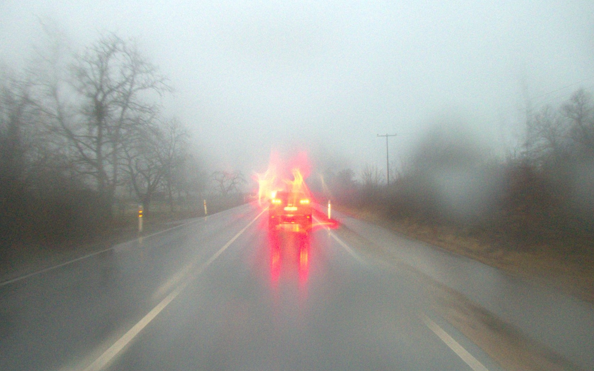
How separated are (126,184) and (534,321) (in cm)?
2456

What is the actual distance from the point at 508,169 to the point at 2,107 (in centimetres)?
1557

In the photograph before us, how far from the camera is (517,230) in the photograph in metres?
16.1

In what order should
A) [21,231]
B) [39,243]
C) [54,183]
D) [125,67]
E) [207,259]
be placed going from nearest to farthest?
1. [207,259]
2. [21,231]
3. [39,243]
4. [54,183]
5. [125,67]

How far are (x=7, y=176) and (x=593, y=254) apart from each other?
16.2 m

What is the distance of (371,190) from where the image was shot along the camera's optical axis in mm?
43984

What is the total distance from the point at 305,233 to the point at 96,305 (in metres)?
13.9

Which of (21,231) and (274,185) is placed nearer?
(21,231)

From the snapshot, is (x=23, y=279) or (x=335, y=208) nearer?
(x=23, y=279)

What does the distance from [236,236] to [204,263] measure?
24.8 ft

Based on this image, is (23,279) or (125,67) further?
(125,67)

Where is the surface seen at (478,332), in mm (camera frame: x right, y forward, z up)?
(2117, 6473, -1638)

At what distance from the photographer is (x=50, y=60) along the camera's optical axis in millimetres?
26333

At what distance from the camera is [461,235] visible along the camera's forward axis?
19.7 m

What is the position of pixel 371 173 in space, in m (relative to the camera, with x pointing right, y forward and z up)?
(5.92, 44.15, 0.87)

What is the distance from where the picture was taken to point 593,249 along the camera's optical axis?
37.2 feet

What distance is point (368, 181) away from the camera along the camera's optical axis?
4419 centimetres

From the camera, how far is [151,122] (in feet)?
101

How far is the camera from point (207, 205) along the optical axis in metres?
41.9

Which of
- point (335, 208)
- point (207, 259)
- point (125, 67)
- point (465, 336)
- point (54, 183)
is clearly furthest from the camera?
point (335, 208)

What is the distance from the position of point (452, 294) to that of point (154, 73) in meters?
20.7

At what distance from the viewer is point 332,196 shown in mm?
32492

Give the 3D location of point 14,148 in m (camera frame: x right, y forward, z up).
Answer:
(-8.92, 17.68, 1.12)
